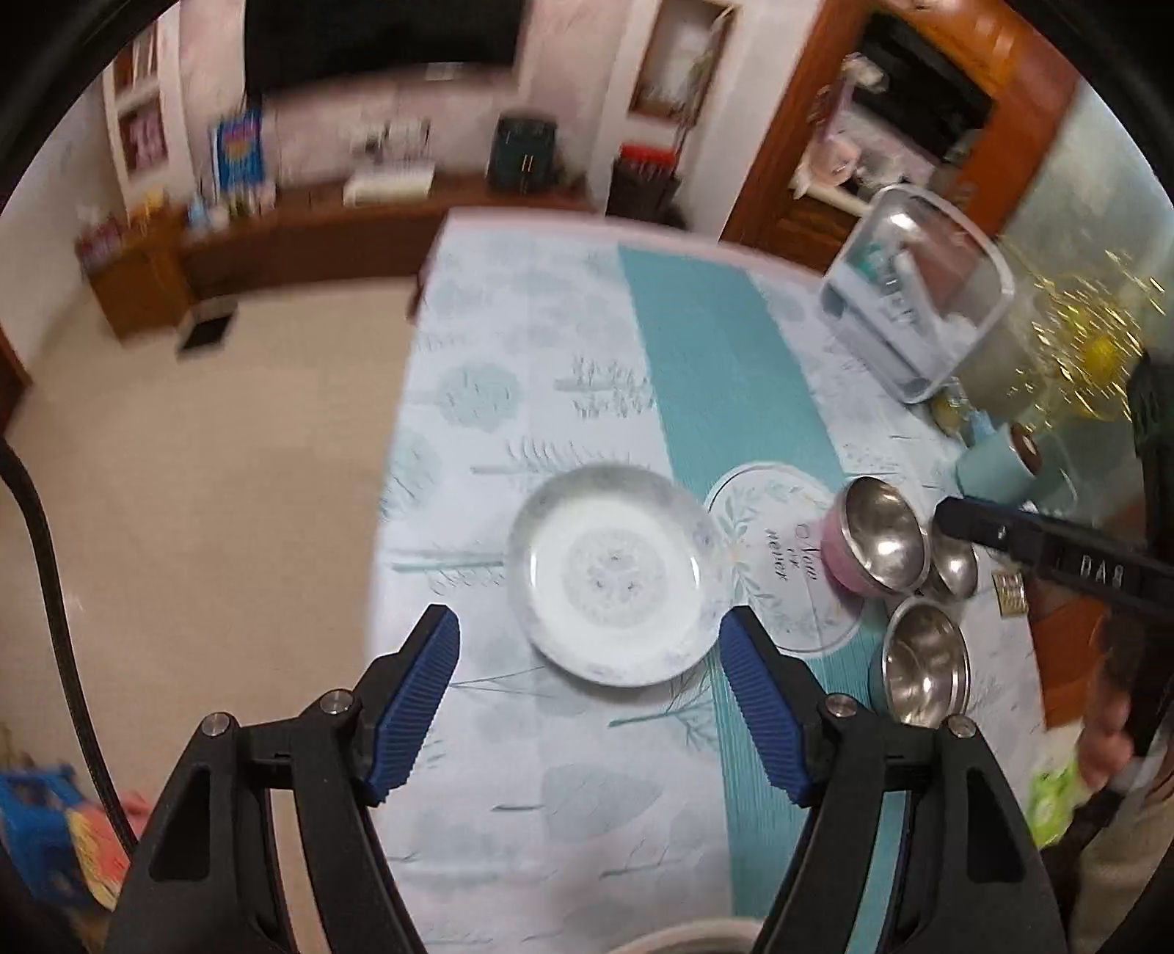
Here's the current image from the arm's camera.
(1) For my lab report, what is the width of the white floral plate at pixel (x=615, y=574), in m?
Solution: 0.175 metres
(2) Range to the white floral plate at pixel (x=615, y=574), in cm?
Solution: 35.2 centimetres
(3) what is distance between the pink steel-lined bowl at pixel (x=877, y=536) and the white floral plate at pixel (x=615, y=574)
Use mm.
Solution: 273 millimetres
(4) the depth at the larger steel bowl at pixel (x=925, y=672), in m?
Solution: 0.350 metres
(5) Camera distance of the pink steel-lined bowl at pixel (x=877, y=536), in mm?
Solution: 384 millimetres
